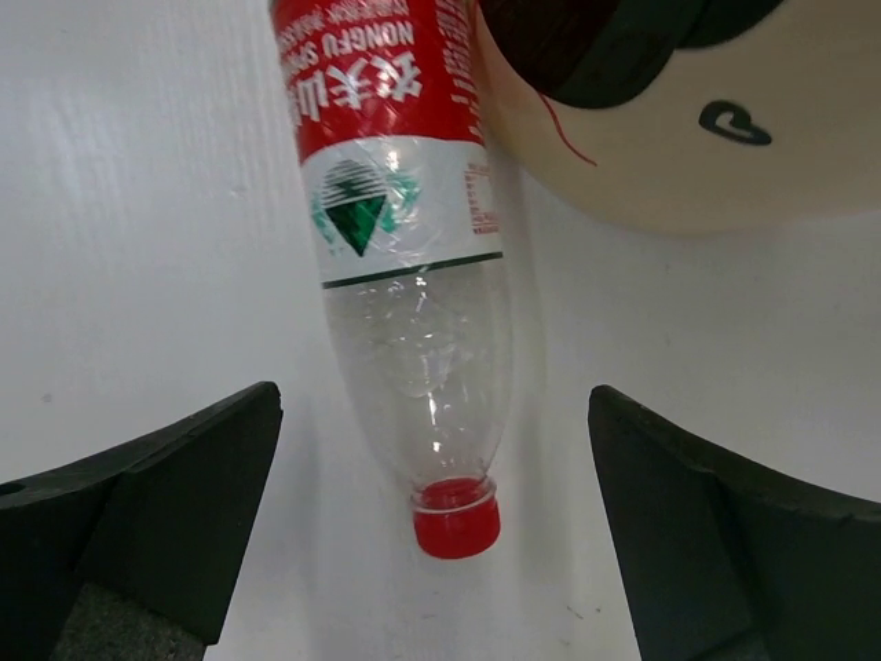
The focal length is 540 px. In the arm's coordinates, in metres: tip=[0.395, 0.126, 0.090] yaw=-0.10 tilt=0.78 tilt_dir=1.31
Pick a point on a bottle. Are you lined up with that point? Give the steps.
Bottle: at (401, 276)
Spot straight below the gripper: (422, 378)
Gap right in the picture ~ -0.007 m
Gap up in the picture ~ 0.033 m
Picture right, in the arm's axes = (cos(yaw), sin(yaw)) = (cos(-0.10), sin(-0.10)) = (0.995, -0.100)
Picture up, in the arm's axes = (-sin(yaw), cos(yaw)) = (0.100, 0.995)
Move = gap right * picture right + gap up * picture up = -0.007 * (0.995, -0.100) + 0.033 * (0.100, 0.995) = (-0.004, 0.034) m
Goal = tip + move = (0.395, 0.126) + (-0.004, 0.034) = (0.391, 0.160) m
Distance to move = sqrt((-0.004)**2 + 0.034**2) = 0.034 m
Lined up (within 0.02 m)? 0.034 >= 0.02, so no
